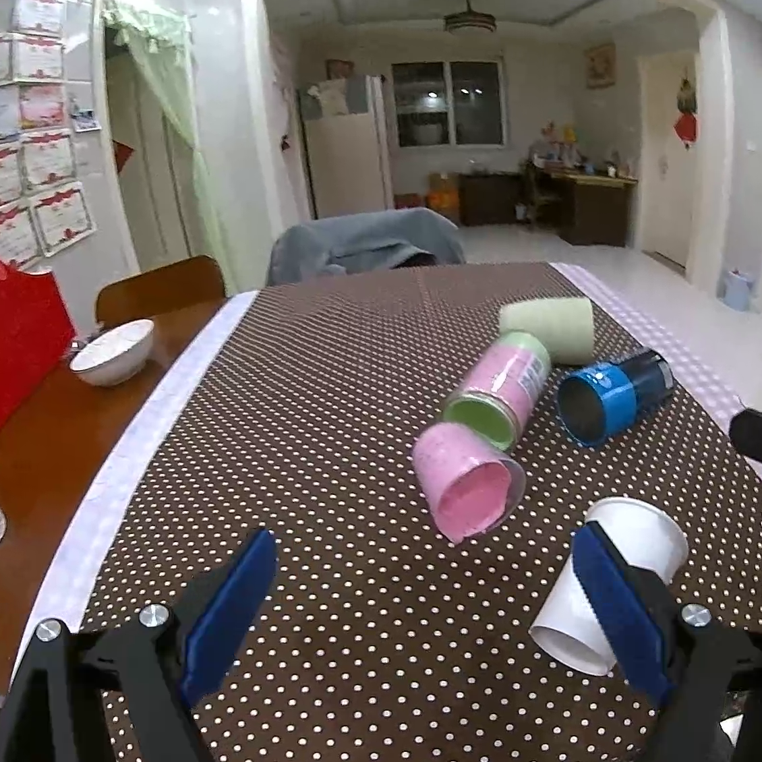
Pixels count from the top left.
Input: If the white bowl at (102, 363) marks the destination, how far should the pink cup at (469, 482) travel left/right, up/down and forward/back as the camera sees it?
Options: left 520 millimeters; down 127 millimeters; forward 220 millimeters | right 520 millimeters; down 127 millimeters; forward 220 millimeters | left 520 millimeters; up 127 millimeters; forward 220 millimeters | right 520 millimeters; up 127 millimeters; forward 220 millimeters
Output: left 520 millimeters; up 127 millimeters; forward 220 millimeters
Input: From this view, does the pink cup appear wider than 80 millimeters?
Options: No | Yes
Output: No
